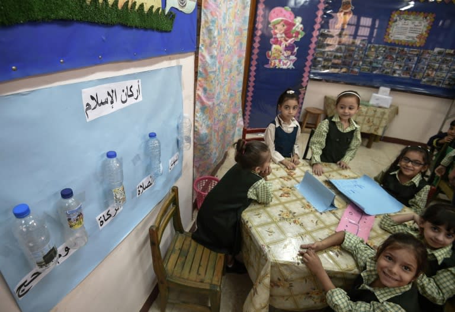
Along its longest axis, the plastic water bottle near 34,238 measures 0.2 meters.
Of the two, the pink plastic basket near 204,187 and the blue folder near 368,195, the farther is the pink plastic basket.
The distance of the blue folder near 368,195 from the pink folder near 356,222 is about 0.2 meters.
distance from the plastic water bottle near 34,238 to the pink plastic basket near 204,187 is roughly 1.5 meters
